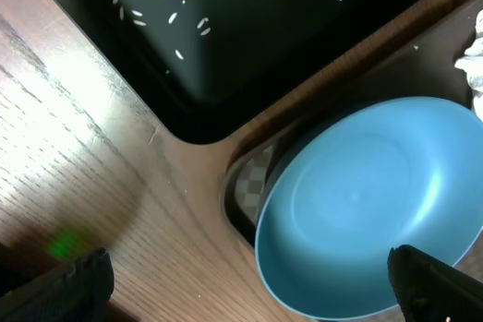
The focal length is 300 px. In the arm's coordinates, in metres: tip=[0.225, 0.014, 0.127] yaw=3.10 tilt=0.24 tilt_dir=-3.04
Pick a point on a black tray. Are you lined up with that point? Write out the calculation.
Black tray: at (298, 27)
Where the gripper would land: (208, 144)
Offset right in the picture: about 0.067 m
Offset up in the picture: about 0.067 m
Picture right, in the arm's axes = (cos(yaw), sin(yaw)) = (cos(3.10), sin(3.10)) = (-0.999, 0.042)
Picture up, in the arm's axes = (-sin(yaw), cos(yaw)) = (-0.042, -0.999)
Move = offset right * picture right + offset up * picture up = 0.067 * (-0.999, 0.042) + 0.067 * (-0.042, -0.999) = (-0.070, -0.064) m
New position = tip + move = (0.225, 0.014) + (-0.070, -0.064) = (0.155, -0.050) m
Distance to move = sqrt((-0.070)^2 + (-0.064)^2) = 0.095 m
Lined up (within 0.02 m)? 0.095 >= 0.02, so no
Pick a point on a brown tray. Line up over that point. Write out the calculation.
Brown tray: at (417, 72)
Where the gripper would land: (208, 144)
Offset right in the picture: about 0.169 m
Offset up in the picture: about 0.035 m
Picture right, in the arm's axes = (cos(yaw), sin(yaw)) = (cos(3.10), sin(3.10)) = (-0.999, 0.042)
Picture up, in the arm's axes = (-sin(yaw), cos(yaw)) = (-0.042, -0.999)
Move = offset right * picture right + offset up * picture up = 0.169 * (-0.999, 0.042) + 0.035 * (-0.042, -0.999) = (-0.170, -0.028) m
New position = tip + move = (0.225, 0.014) + (-0.170, -0.028) = (0.055, -0.014) m
Distance to move = sqrt((-0.170)^2 + (-0.028)^2) = 0.172 m
Lined up before moving (within 0.02 m)? 0.172 >= 0.02, so no
